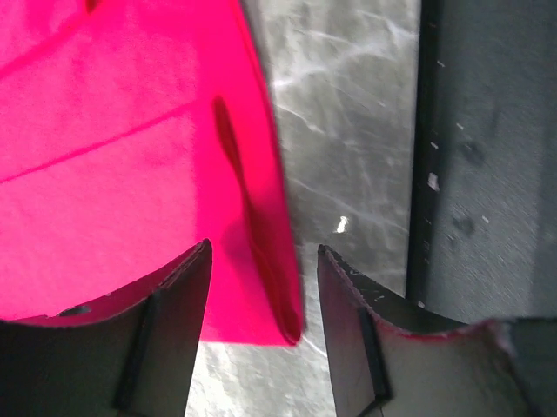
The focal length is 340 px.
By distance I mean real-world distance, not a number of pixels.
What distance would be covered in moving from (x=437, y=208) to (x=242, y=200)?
0.084 metres

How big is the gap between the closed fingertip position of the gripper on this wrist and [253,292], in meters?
0.032

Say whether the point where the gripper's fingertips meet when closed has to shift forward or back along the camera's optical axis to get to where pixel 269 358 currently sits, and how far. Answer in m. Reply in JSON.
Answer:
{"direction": "forward", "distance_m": 0.028}

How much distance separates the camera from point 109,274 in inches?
8.46

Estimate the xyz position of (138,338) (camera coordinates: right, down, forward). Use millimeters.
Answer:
(-31, 28, 75)

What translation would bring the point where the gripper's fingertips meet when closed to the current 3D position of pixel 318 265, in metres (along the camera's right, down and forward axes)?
(0.024, 0.007, 0.003)

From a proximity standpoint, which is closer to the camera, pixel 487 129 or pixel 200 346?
pixel 487 129

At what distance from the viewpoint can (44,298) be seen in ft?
0.818

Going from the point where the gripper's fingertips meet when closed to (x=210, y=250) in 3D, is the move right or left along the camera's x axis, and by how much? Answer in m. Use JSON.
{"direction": "left", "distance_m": 0.024}

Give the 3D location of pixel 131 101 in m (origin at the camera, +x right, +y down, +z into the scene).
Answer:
(-0.076, -0.057, 0.177)

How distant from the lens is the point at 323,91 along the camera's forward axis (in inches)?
5.47

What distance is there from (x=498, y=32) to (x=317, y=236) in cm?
9.8

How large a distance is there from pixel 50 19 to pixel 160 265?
0.149 meters

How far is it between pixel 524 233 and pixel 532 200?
0.039 feet

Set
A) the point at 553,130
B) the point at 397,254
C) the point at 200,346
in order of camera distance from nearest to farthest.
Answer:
the point at 553,130 → the point at 397,254 → the point at 200,346

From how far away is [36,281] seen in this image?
0.818 feet

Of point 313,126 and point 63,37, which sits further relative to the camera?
point 63,37

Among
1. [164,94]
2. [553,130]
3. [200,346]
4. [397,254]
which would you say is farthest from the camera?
[200,346]

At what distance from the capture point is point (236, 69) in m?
0.150

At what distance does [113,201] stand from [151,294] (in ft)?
0.430

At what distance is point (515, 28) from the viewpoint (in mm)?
108

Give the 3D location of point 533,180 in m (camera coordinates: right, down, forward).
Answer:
(0.086, -0.010, 0.114)

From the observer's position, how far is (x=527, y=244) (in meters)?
0.118

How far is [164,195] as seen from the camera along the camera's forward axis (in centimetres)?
18.3

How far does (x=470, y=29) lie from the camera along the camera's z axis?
0.114 meters

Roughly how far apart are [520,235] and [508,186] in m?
0.018
